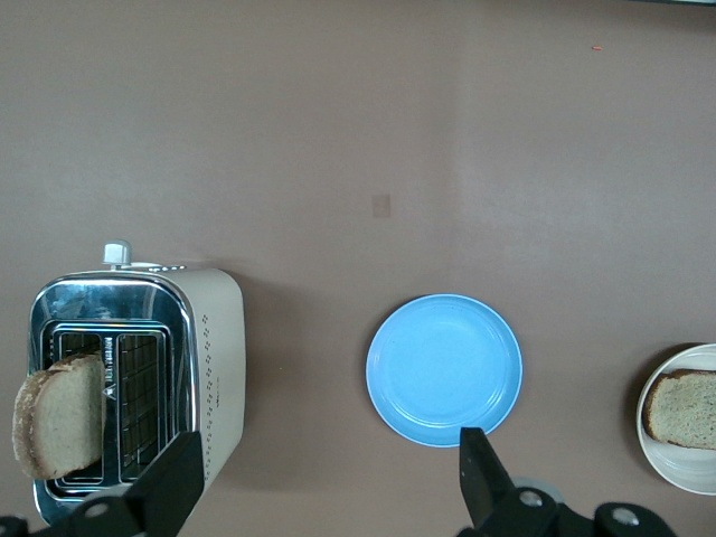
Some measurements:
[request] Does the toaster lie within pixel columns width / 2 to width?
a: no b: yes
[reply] a
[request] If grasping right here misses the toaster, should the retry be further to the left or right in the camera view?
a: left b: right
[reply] a
